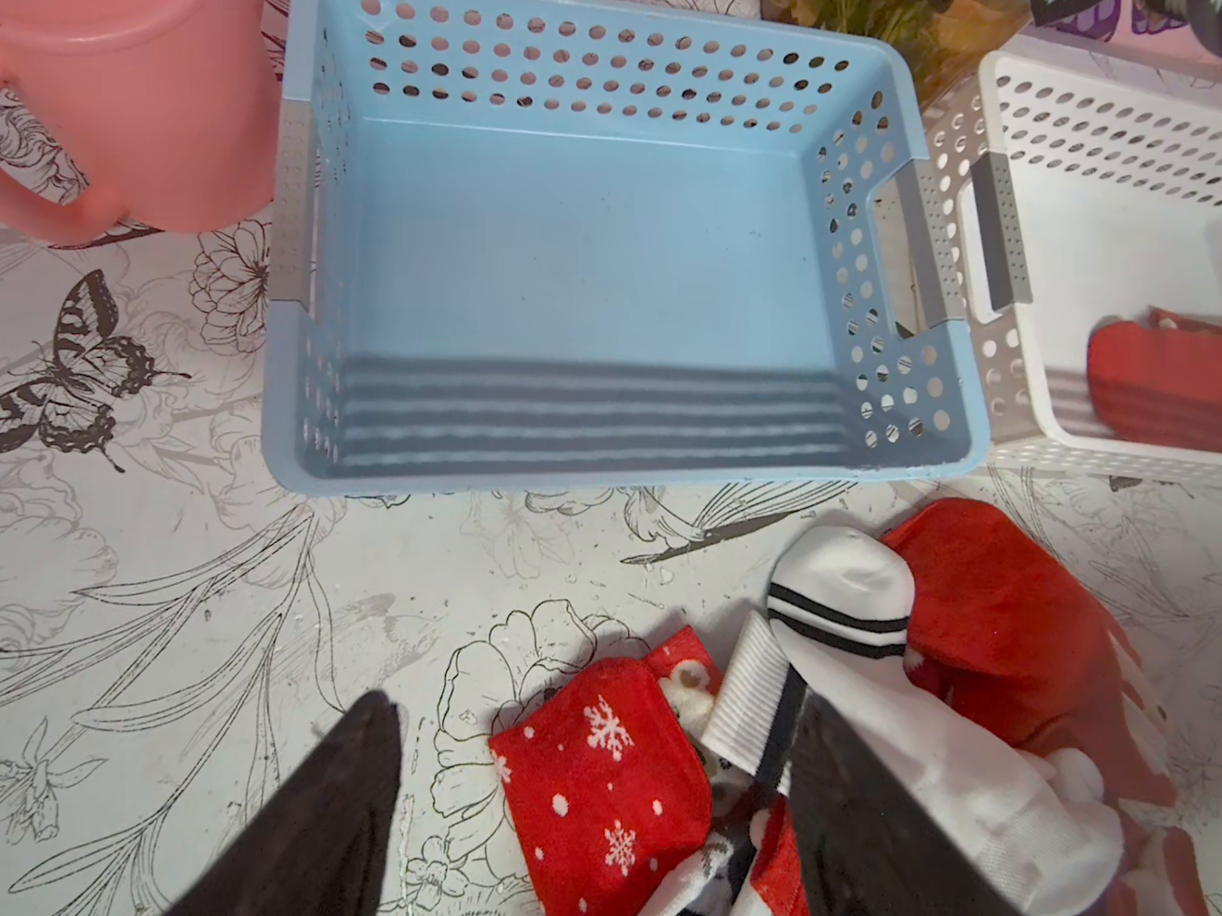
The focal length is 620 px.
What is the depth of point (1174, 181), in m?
0.431
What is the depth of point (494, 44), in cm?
30.3
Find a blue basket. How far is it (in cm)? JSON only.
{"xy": [585, 256], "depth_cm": 34.4}
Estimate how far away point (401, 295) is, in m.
0.315
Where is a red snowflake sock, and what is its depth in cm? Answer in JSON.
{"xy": [606, 784], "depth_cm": 25.6}
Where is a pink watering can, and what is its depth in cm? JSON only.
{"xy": [85, 43], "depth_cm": 19.8}
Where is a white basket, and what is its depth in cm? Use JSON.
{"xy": [1133, 120], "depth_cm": 38.0}
